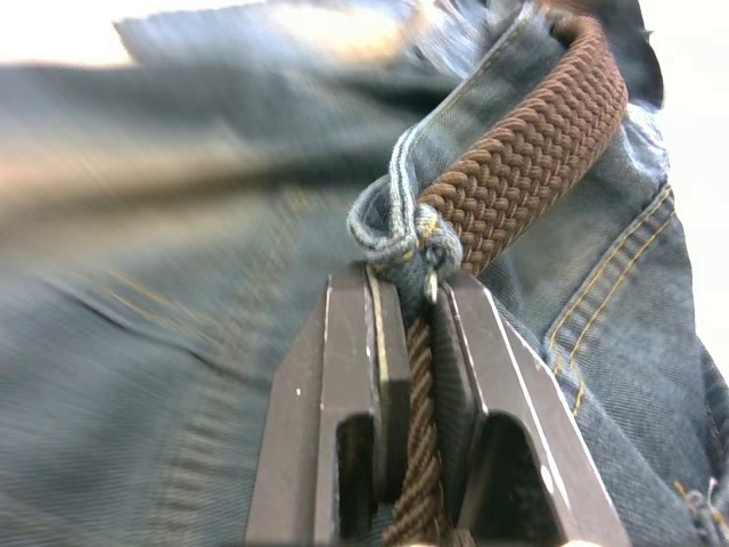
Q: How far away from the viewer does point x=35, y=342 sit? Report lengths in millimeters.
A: 127 millimeters
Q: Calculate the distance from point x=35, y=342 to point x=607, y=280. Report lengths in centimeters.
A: 16.7 centimeters
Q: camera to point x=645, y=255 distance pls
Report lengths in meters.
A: 0.135 meters
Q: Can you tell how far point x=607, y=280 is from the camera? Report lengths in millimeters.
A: 129 millimeters
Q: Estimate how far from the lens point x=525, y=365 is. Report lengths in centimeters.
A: 6.3 centimeters
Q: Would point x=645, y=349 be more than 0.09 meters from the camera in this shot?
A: Yes
